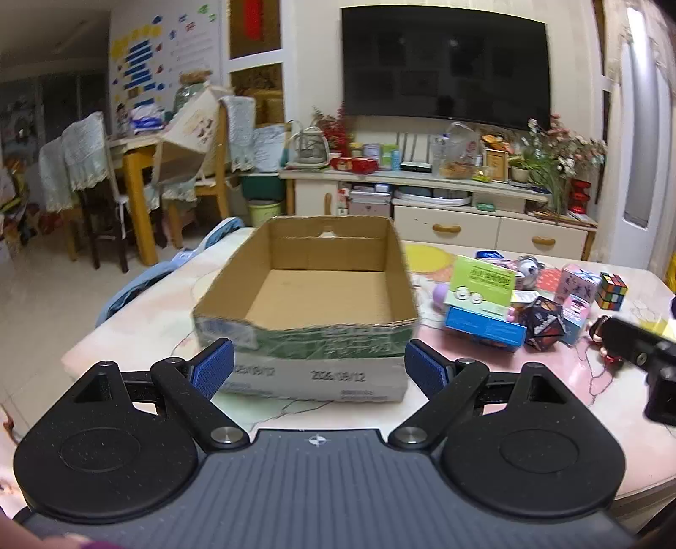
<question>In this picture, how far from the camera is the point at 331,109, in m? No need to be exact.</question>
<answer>Looks like 1.5 m.</answer>
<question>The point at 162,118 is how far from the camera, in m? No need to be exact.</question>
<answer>1.4 m or so.</answer>
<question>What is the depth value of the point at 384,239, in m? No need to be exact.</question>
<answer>0.5 m, roughly.</answer>
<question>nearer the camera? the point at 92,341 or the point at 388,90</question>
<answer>That would be the point at 92,341.</answer>
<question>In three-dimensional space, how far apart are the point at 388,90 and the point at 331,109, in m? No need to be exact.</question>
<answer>Somewhere around 0.3 m.</answer>
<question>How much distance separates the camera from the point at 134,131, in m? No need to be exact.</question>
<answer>It's about 1.3 m away.</answer>
